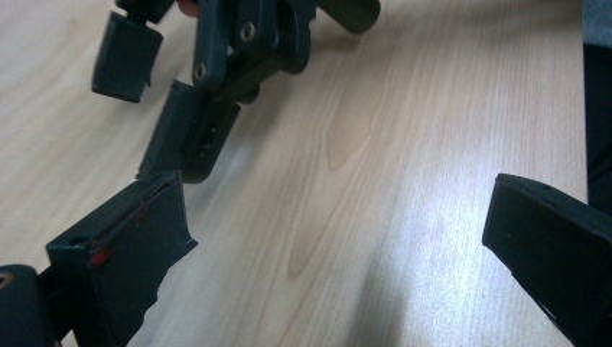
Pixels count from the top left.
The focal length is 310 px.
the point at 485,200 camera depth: 15.8 cm
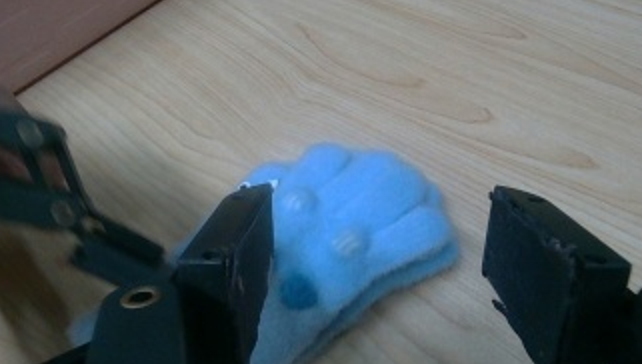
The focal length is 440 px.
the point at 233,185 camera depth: 21.4 cm
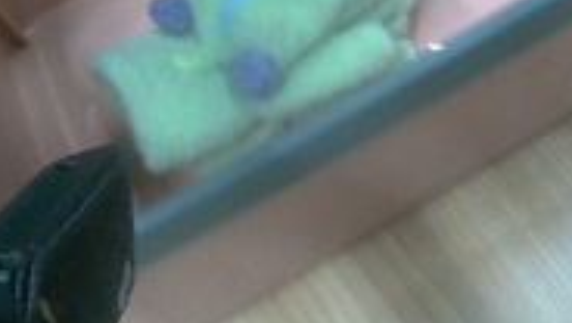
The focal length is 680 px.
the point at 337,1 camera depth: 21.8 cm
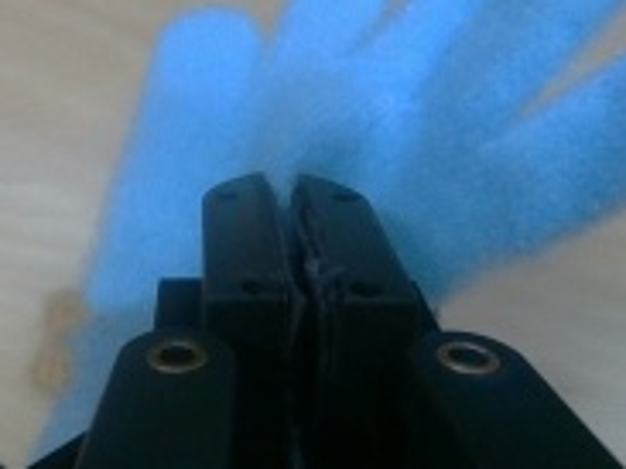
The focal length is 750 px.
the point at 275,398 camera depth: 8.1 cm
